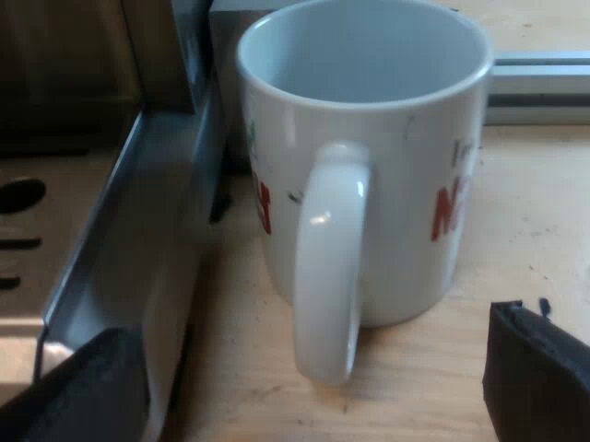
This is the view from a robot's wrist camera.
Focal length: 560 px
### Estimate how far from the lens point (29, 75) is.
22.6 cm

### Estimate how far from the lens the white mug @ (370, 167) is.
16.2 cm

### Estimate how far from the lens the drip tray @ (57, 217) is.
18.0 cm

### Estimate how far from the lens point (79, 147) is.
21.1 cm

